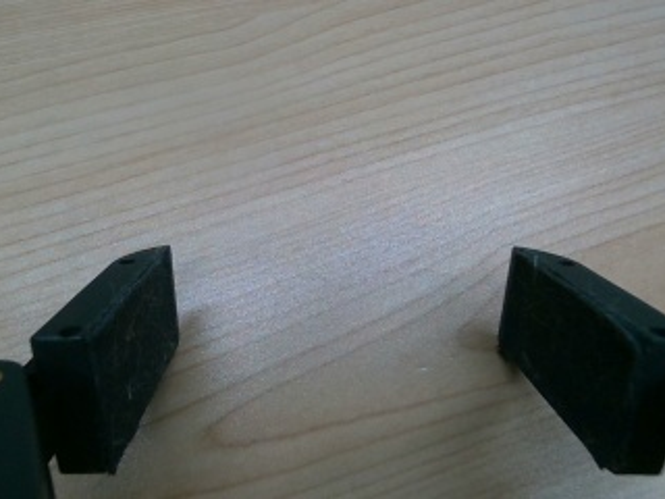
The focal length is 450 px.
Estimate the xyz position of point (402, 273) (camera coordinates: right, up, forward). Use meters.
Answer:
(0.017, -0.006, 0.117)

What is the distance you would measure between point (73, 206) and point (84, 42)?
0.227 ft

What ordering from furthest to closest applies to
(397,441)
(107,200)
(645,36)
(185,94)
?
(645,36)
(185,94)
(107,200)
(397,441)

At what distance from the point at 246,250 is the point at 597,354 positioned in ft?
0.259

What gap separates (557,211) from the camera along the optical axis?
130 mm

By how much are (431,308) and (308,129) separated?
64 mm

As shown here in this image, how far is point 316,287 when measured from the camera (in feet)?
0.373

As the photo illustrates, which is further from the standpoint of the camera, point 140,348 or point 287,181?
point 287,181

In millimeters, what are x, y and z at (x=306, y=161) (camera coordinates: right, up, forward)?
(-8, 26, 132)

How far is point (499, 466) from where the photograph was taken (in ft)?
0.320

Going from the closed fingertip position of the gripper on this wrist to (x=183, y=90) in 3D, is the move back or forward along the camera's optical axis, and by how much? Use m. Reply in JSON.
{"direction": "forward", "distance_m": 0.028}

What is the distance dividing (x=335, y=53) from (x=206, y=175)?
0.065 m

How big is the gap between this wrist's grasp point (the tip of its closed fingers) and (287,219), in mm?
22

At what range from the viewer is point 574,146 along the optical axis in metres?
0.141

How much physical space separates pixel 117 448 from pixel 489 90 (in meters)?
0.144

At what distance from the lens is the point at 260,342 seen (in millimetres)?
106

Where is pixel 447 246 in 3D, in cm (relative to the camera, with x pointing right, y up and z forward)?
(3.0, 0.1, 12.2)

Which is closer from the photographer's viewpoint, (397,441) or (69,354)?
(69,354)

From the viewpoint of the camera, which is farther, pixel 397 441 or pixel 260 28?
pixel 260 28

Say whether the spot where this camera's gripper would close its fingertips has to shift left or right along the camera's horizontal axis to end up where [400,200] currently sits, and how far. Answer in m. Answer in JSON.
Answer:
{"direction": "right", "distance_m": 0.018}

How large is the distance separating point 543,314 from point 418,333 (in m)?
0.032

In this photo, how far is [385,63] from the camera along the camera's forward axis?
0.504ft

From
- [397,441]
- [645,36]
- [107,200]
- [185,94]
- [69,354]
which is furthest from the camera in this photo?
[645,36]

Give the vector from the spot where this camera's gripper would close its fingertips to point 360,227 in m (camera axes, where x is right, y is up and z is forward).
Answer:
(0.007, 0.013, 0.009)

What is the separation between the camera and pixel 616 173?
138mm

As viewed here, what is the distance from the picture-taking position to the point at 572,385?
0.254 feet

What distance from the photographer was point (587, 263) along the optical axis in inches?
4.85
